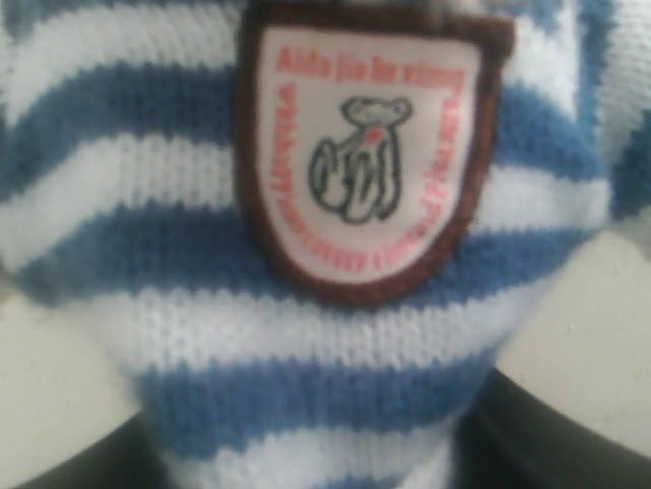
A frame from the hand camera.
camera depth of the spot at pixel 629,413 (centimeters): 21.7
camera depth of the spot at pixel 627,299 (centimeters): 20.5
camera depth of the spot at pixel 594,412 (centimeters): 21.9
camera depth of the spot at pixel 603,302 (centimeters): 20.7
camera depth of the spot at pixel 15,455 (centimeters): 24.2
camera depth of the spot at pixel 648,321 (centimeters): 20.7
